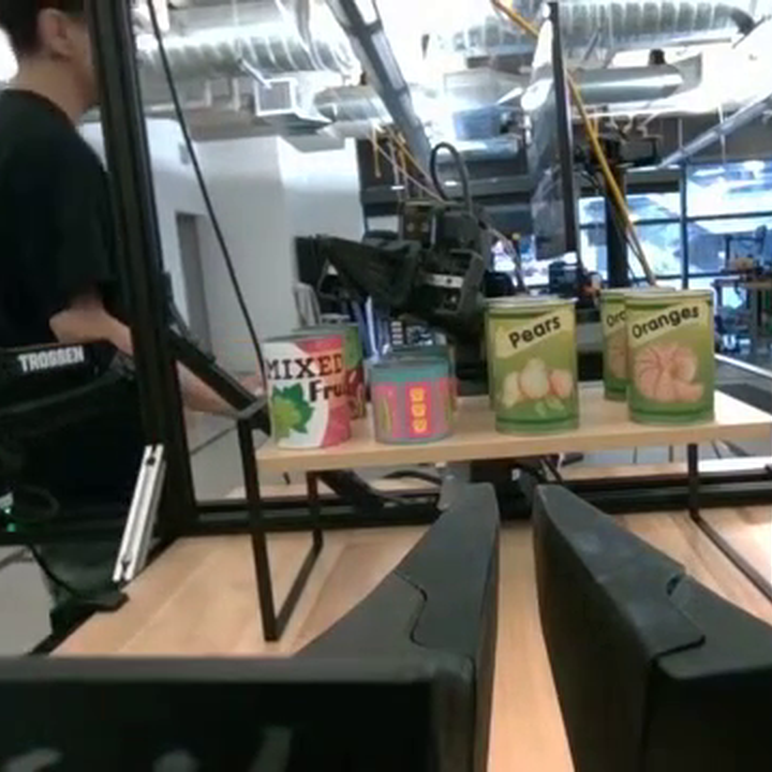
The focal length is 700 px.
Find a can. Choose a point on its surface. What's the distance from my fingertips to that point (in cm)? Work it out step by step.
Where the fingertips would meet: at (523, 511), depth ≈ 10.9 cm
Can: at (667, 322), depth ≈ 50.8 cm
Ahead = object depth − fingertip depth = 50.8 − 10.9 = 39.9 cm
Right of the fingertips ≈ 14.4 cm
Down from the fingertips ≈ -6.9 cm
Straight-line distance = √(ahead² + right² + down²) = √(39.9² + 14.4² + (-6.9)²) = 43.0 cm
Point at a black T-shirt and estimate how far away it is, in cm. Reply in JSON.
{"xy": [28, 181], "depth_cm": 84.9}
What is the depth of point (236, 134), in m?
5.061
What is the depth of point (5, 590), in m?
2.721
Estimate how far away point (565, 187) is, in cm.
120.9
